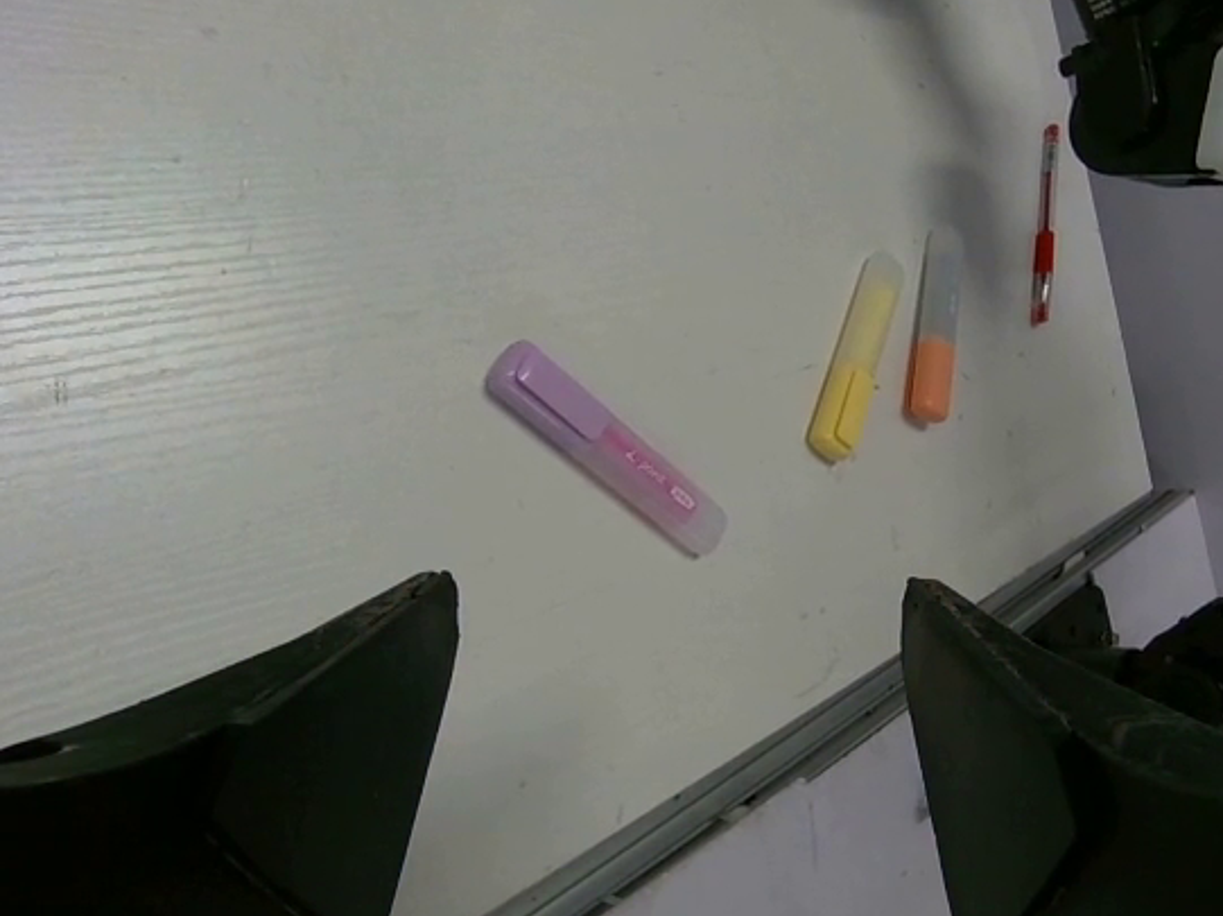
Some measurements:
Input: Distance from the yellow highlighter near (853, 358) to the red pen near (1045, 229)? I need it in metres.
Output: Best guess: 0.238 m.
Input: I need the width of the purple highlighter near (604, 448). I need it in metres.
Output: Something like 0.023 m.
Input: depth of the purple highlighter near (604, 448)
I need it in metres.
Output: About 0.338 m.
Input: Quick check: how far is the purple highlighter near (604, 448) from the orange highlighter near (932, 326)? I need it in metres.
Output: Roughly 0.232 m in a straight line.
